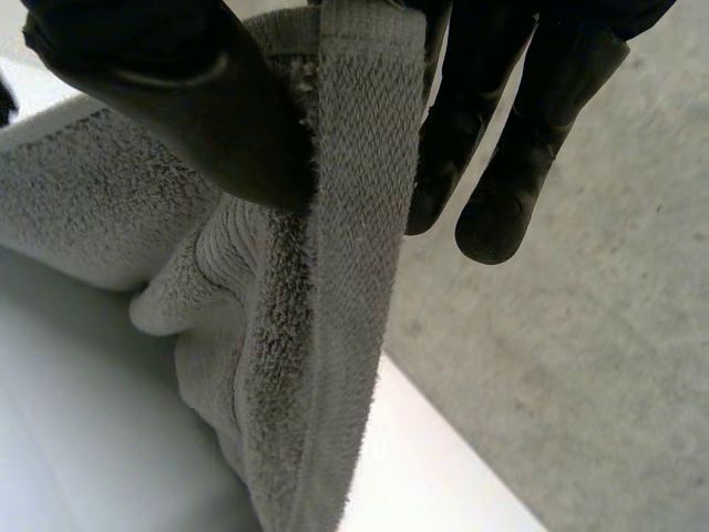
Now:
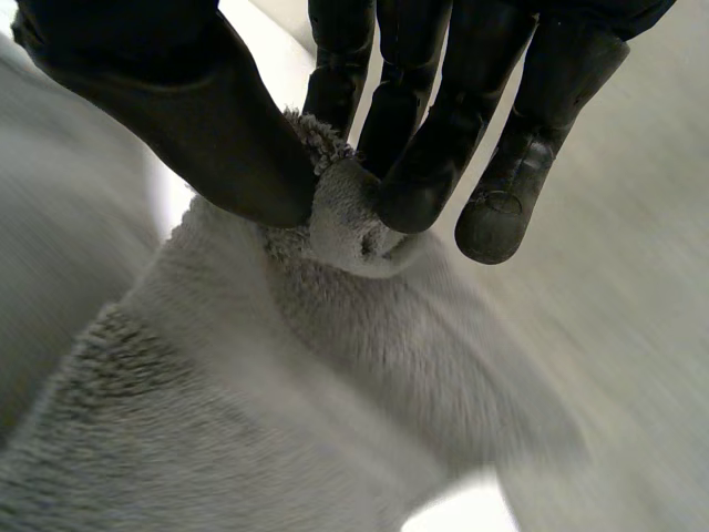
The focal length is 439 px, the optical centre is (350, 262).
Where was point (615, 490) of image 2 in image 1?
[494, 358]
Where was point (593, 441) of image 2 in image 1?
[469, 331]
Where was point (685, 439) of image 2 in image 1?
[520, 302]
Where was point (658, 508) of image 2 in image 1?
[521, 357]
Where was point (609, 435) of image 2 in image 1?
[477, 321]
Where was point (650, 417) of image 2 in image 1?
[496, 297]
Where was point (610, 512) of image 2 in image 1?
[496, 375]
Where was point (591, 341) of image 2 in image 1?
[443, 261]
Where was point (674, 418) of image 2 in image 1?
[509, 291]
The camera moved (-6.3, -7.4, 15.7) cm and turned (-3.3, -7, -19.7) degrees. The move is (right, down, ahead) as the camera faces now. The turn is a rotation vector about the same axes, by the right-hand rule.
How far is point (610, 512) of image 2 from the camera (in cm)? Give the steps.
Same point in image 1: (496, 375)
Lens distortion: small
Corrected for the turn = (496, 375) rotated by (3.3, 7, 19.7) degrees = (510, 406)
Parallax in y = 406 - 512 = -106 px
Pixels from centre = 406 - 262 = 144 px
Depth = (focal length * move down - pixels from centre * move ahead) / parallax = (439 * (-7.4) - 144 * 15.7) / (-106) = (-3248.6 - 2260.8) / (-106) = -5509.4 / (-106) = 52.0 cm
